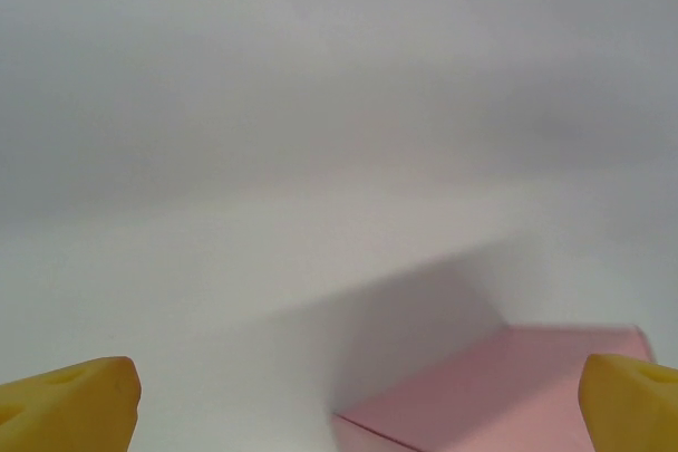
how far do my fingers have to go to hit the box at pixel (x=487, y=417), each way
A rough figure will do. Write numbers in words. Right: six centimetres, then down: nine centimetres, then forward: seven centimetres
